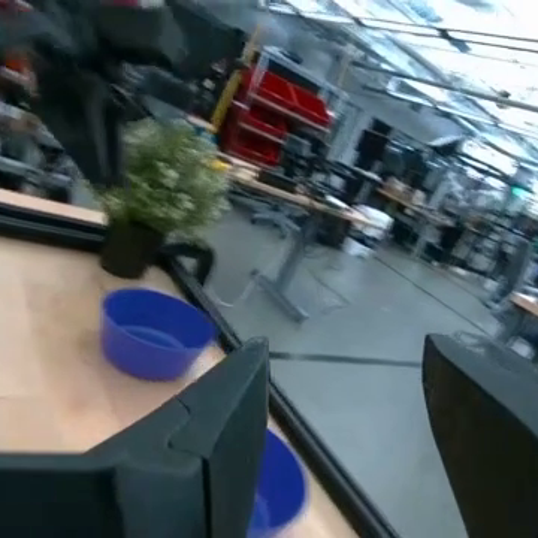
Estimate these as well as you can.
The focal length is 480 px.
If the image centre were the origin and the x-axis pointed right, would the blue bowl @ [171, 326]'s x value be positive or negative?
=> negative
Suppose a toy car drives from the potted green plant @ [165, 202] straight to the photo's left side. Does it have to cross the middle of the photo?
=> no
